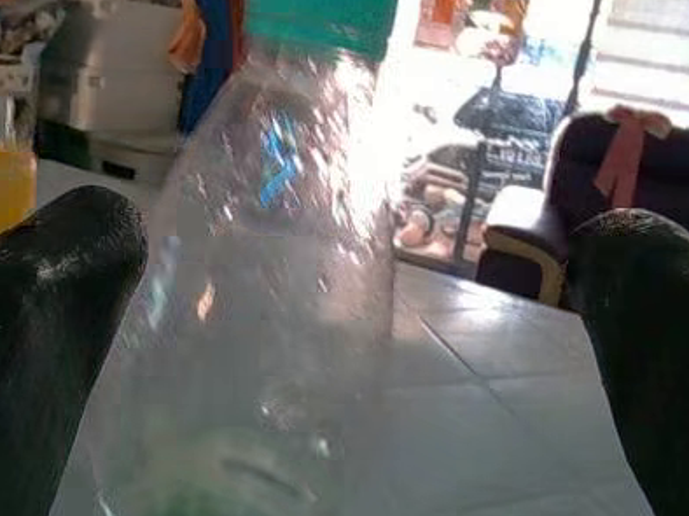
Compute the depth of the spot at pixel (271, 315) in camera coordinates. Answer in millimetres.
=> 131 mm
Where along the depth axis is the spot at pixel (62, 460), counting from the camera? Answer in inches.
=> 3.1 in
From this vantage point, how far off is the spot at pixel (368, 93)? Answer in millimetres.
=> 147 mm
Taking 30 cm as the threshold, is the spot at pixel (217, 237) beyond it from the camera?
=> No
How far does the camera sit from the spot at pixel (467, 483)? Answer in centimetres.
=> 35.0 cm
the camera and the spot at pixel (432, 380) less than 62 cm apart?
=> Yes
